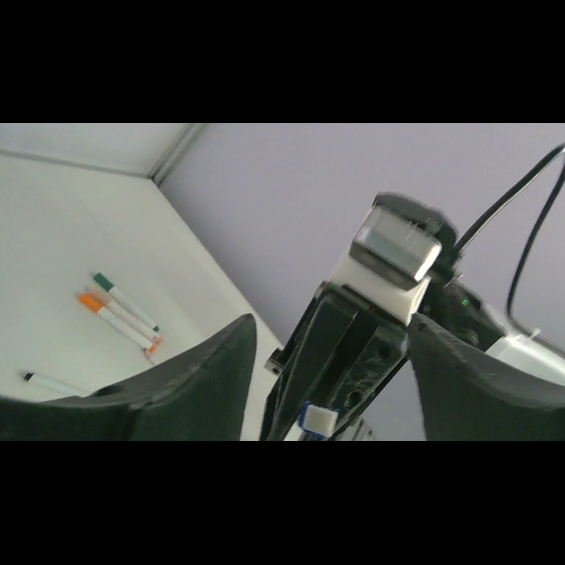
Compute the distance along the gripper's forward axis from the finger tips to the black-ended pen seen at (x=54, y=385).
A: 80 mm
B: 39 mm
A
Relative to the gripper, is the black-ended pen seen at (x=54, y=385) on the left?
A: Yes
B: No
A
